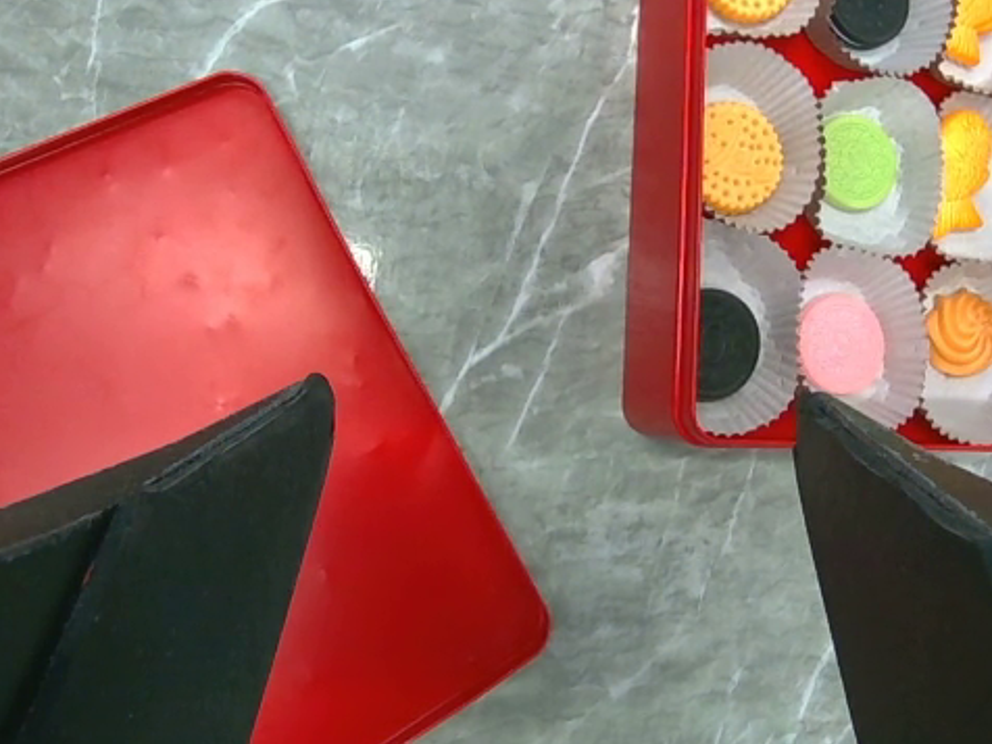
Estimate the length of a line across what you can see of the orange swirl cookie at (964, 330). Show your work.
True size ~ 4.0 cm
Opposite edges: (964, 290), (964, 376)
Apparent size = 376 - 290 = 86 px
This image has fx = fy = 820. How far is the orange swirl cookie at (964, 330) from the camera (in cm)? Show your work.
Depth = focal length * true size / apparent size = 820 * 4.0 / 86 = 38.1 cm
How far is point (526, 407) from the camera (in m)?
0.328
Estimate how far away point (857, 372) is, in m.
0.361
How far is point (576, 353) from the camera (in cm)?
33.6
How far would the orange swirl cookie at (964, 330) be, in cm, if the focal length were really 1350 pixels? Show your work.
Depth = focal length * true size / apparent size = 1350 * 4.0 / 86 = 62.8 cm
